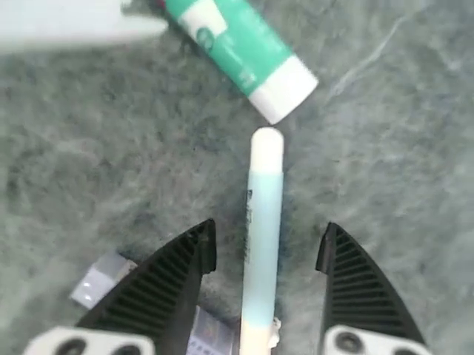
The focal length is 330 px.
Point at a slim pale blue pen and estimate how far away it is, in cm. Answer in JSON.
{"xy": [264, 215], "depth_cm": 11.6}
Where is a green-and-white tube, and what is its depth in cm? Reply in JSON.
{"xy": [237, 44], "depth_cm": 10.1}
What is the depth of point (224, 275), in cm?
13.1
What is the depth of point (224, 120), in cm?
12.1
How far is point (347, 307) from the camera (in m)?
0.087
